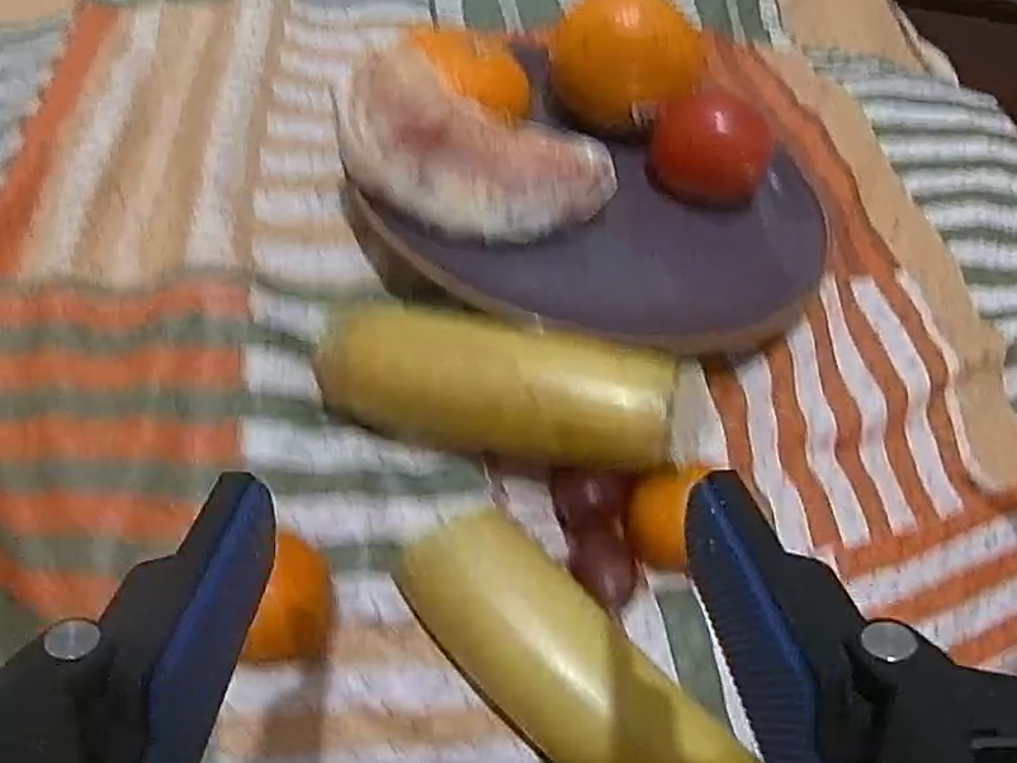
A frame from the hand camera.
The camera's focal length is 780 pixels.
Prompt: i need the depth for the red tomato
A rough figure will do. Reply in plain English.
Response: 29 centimeters or so.

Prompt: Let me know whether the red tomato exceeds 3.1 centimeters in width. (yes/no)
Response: Yes.

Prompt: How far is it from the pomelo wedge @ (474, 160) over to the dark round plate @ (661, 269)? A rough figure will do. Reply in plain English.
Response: 8 centimeters

